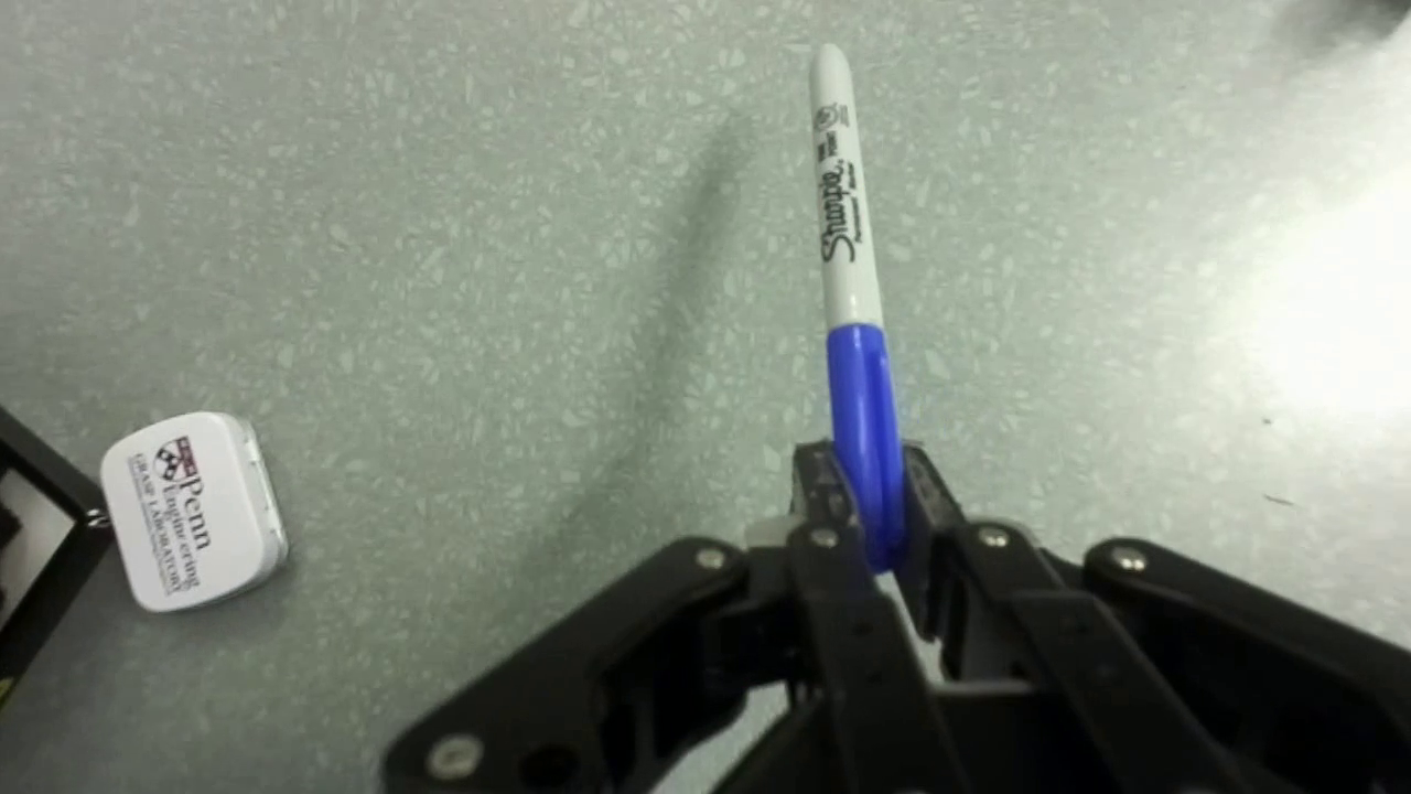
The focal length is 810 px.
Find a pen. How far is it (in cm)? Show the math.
Position in the image: (860, 373)
Edge pixels: (826, 311), (879, 304)
Size in the image = sqrt((879 - 826)^2 + (311 - 304)^2) = 53 px
Actual size ≈ 1.1 cm
Depth = focal length * actual size / size in the image = 810 * 1.1 / 53 = 16.8 cm
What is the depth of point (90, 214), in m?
0.280
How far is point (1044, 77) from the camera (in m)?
0.242
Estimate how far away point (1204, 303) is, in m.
0.235
